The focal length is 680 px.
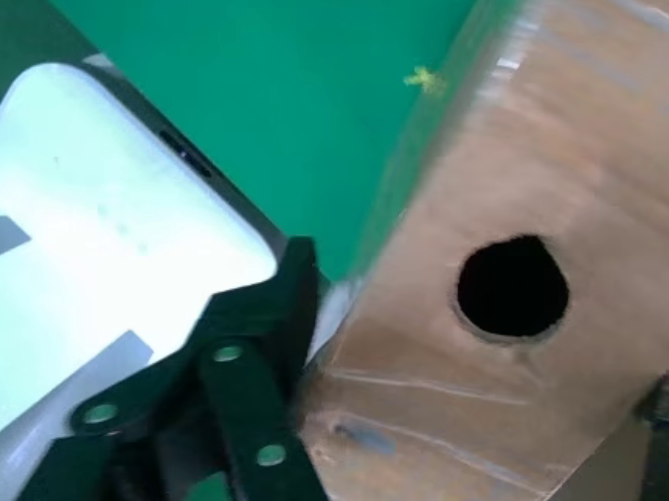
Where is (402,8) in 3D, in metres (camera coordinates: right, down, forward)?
(0.034, -0.119, 0.329)

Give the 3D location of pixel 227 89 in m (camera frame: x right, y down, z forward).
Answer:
(-0.058, -0.090, 0.385)

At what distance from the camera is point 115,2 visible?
388 mm

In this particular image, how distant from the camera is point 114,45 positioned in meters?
0.399

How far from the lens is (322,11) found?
0.345m

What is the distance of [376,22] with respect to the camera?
1.106 ft

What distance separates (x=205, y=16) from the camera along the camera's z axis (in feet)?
1.218

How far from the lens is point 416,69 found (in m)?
0.338

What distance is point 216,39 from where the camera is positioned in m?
0.375

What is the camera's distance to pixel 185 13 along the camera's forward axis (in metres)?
0.374

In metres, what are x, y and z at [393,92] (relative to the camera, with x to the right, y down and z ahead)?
(0.031, -0.082, 0.348)

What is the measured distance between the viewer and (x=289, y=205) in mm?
402
